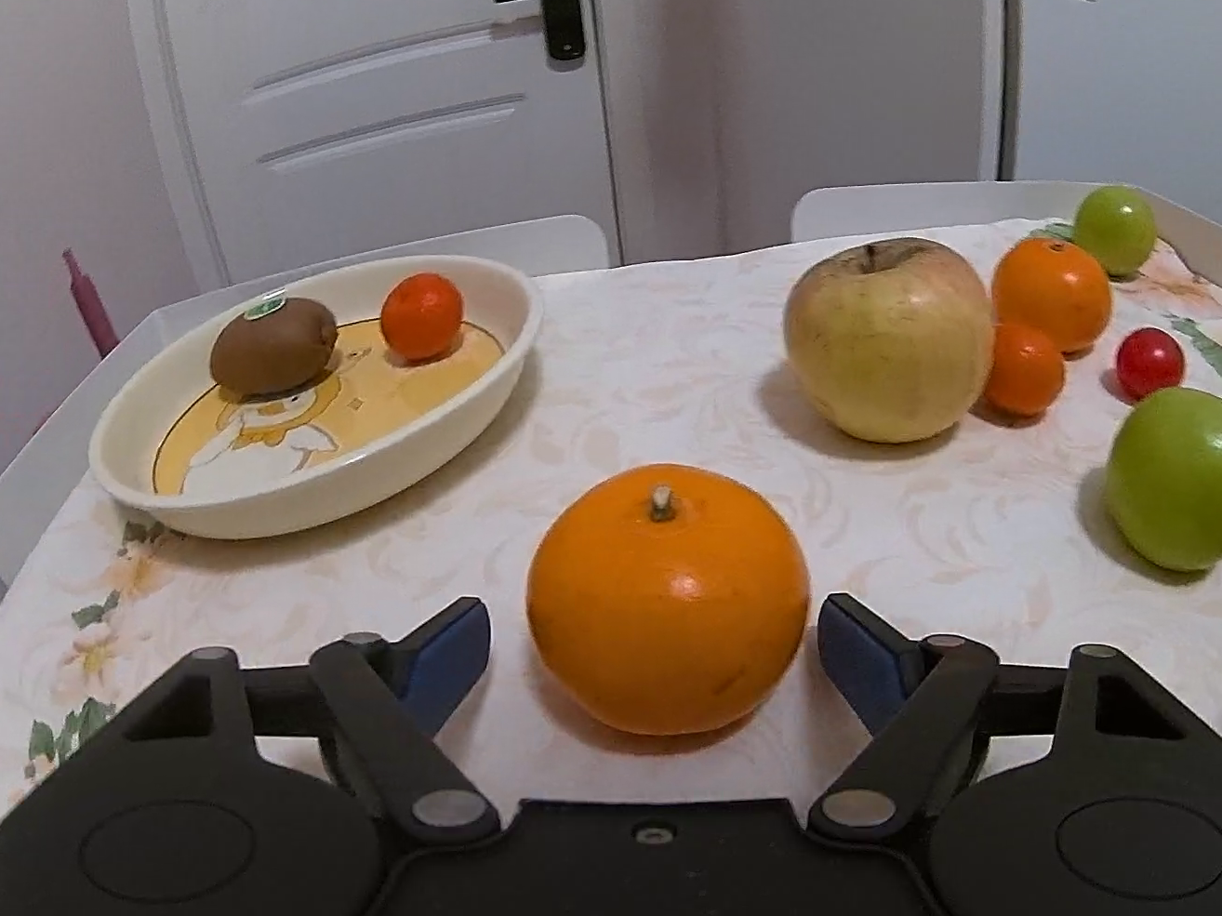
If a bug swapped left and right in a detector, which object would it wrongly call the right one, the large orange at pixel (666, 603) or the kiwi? the kiwi
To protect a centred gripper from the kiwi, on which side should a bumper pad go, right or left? left
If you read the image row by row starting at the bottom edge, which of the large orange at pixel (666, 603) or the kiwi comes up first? the large orange
